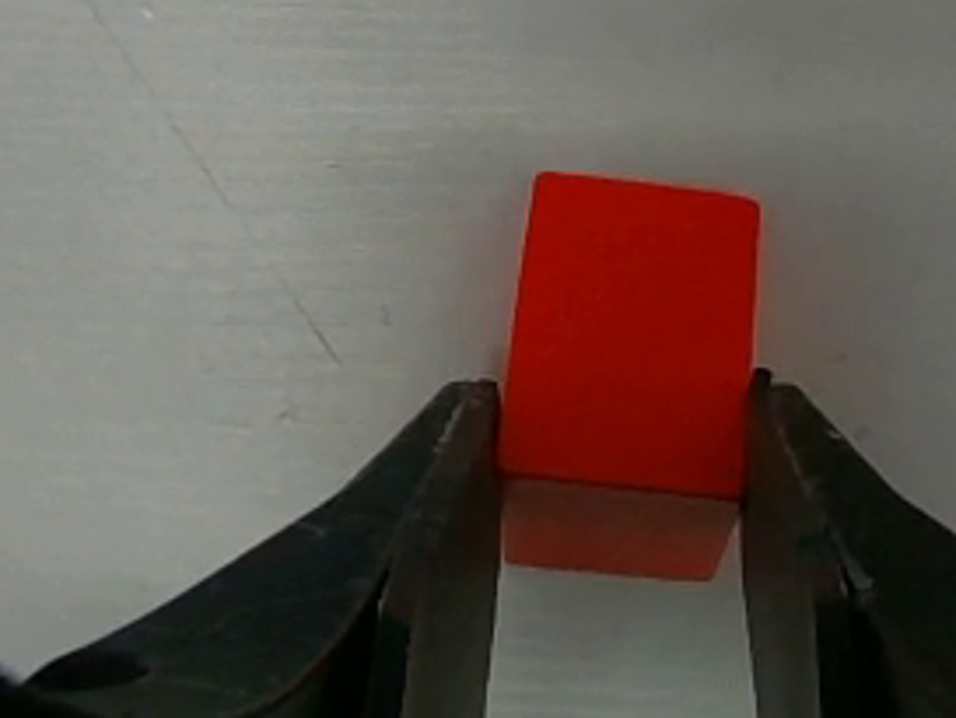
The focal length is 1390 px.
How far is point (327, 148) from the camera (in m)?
0.150
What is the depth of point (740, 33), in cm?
14.7
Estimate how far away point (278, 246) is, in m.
0.153
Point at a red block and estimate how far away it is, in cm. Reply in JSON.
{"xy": [635, 313], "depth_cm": 14.1}
